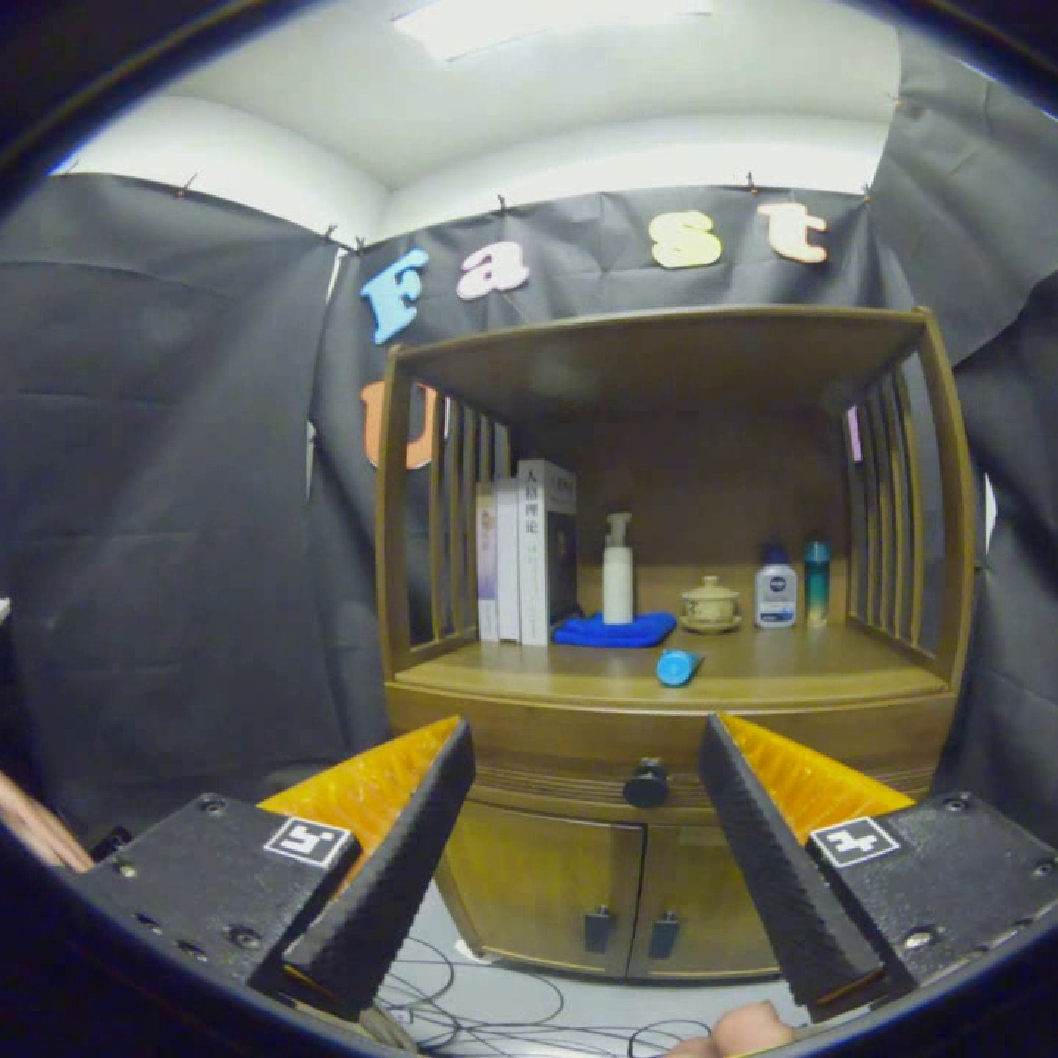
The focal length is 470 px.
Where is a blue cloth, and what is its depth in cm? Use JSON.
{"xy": [585, 634], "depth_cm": 59.8}
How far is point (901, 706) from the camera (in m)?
0.31
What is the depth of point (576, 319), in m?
0.42
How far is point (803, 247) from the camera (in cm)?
102.9
